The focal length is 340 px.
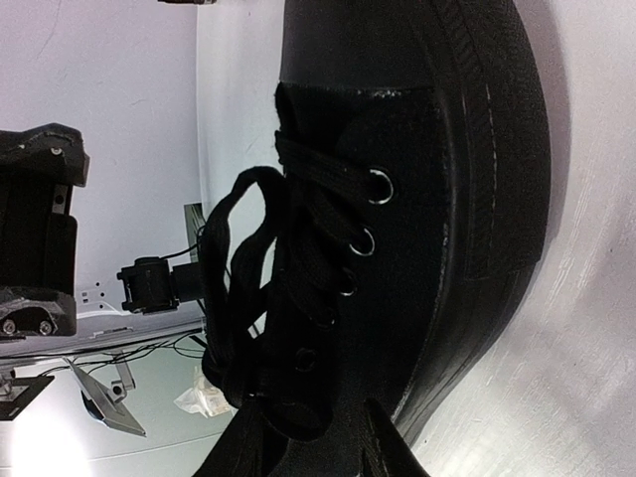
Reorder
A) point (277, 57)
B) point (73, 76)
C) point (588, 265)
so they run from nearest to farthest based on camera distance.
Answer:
point (588, 265) → point (277, 57) → point (73, 76)

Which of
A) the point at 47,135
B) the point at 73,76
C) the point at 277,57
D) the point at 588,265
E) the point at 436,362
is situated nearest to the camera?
the point at 588,265

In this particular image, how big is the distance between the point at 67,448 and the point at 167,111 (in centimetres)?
179.1

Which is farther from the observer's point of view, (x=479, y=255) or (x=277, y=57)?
(x=277, y=57)

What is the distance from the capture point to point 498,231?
0.062 m

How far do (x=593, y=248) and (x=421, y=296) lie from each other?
45 mm

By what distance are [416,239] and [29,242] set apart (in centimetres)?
20.1

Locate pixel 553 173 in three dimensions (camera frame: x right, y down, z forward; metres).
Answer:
(0.060, -0.016, 0.069)

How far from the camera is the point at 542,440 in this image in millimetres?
76

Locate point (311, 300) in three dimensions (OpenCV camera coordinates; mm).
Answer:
(0, 18, 99)

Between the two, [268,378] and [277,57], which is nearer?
[268,378]

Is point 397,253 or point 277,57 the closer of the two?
point 397,253

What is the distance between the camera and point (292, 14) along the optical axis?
0.268 feet

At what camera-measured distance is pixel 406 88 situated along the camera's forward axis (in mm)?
58

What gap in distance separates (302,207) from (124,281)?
1.538 ft

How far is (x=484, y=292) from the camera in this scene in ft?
0.231

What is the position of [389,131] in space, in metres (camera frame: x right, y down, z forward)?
(0.016, -0.021, 0.065)

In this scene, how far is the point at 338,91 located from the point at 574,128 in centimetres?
5.7

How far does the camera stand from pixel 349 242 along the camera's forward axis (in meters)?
0.085

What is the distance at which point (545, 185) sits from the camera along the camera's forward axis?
60 millimetres

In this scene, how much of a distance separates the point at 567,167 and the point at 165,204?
682 millimetres

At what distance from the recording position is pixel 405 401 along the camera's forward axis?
0.306ft

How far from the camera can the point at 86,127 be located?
51.1 cm
